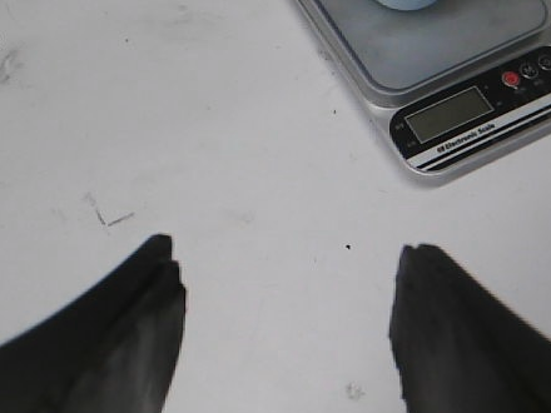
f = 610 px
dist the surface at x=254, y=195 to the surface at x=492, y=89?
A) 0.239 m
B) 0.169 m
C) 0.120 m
B
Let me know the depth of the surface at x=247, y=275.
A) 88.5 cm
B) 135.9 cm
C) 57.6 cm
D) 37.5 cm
D
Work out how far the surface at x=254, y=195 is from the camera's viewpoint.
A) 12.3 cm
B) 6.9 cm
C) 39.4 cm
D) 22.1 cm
C
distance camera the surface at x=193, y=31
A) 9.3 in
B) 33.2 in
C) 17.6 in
C
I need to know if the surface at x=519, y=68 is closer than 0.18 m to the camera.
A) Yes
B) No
B
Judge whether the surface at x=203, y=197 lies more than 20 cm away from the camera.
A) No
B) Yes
B
